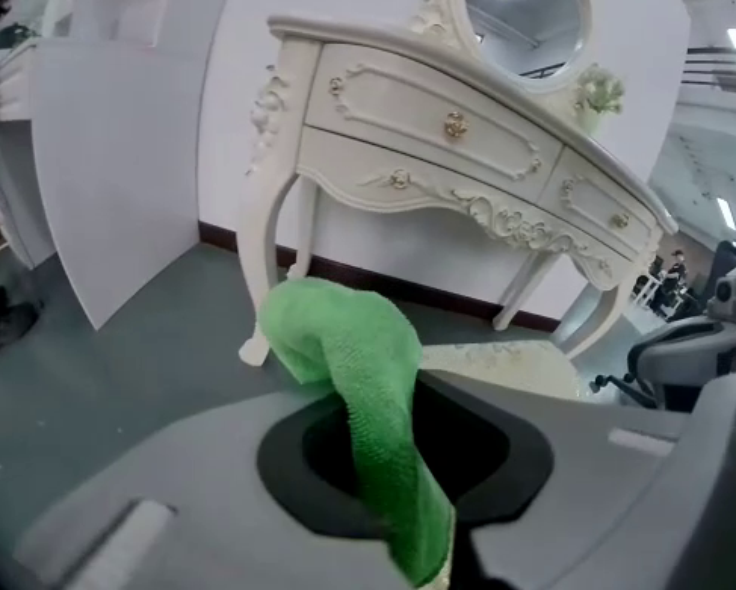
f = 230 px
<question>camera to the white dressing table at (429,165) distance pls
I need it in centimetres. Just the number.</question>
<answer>28.7</answer>
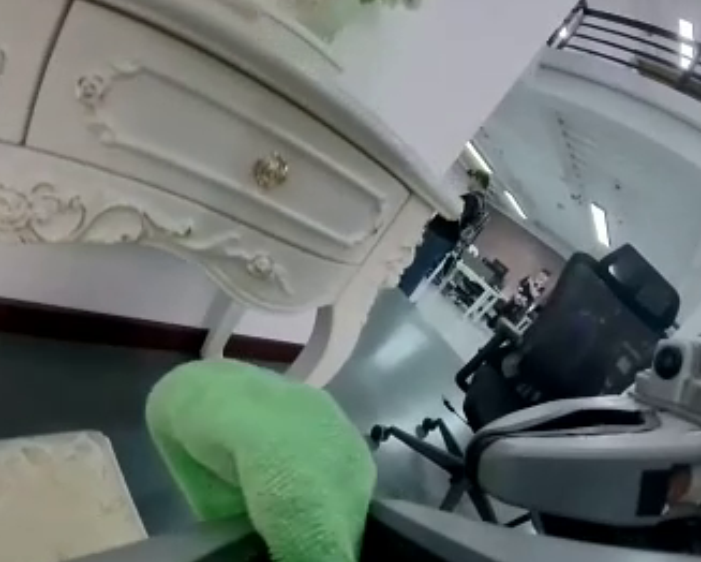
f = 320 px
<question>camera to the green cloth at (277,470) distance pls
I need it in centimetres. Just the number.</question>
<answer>7.1</answer>
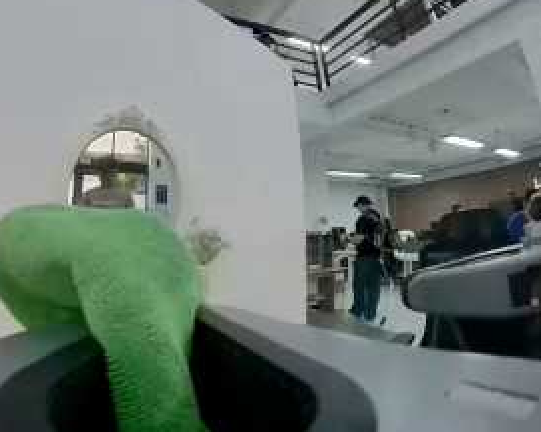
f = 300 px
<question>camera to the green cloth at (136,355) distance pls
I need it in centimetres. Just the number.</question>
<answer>7.1</answer>
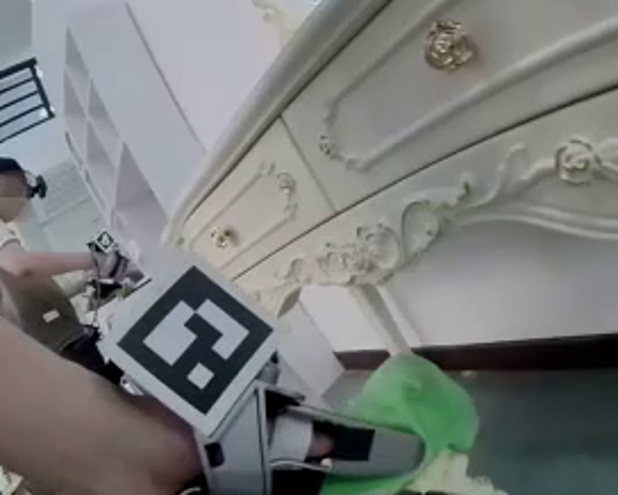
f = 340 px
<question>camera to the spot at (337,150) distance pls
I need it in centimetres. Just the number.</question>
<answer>34.1</answer>
